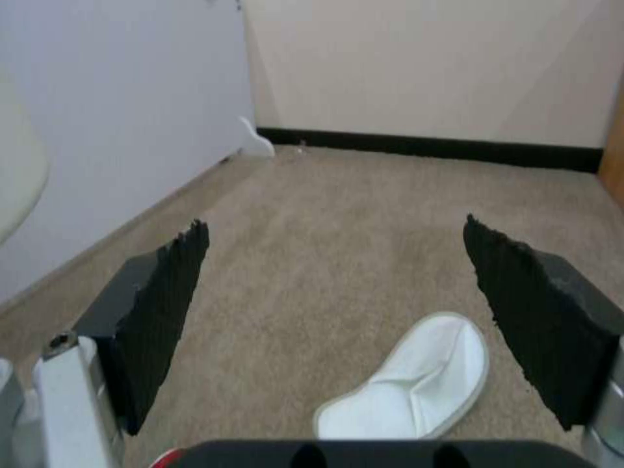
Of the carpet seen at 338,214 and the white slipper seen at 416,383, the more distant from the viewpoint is the carpet.
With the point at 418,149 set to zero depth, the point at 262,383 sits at -0.596 m.
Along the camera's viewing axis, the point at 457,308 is 0.528 m out.
